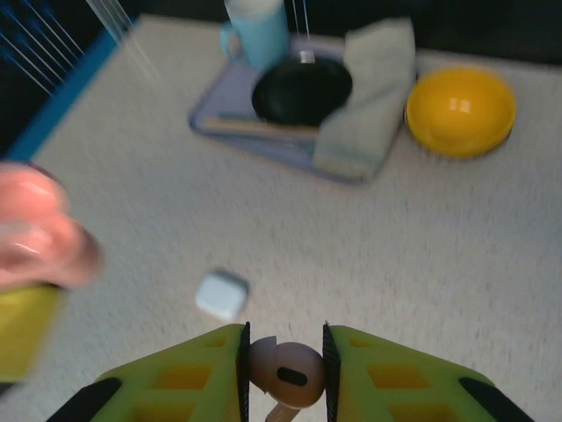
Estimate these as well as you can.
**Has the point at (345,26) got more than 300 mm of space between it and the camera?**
Yes.

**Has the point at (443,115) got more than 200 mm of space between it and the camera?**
Yes.

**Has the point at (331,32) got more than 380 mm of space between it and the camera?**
Yes.

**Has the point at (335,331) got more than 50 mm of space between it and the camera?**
Yes.

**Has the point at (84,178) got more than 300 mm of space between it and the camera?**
Yes.

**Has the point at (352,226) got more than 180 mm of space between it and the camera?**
Yes.

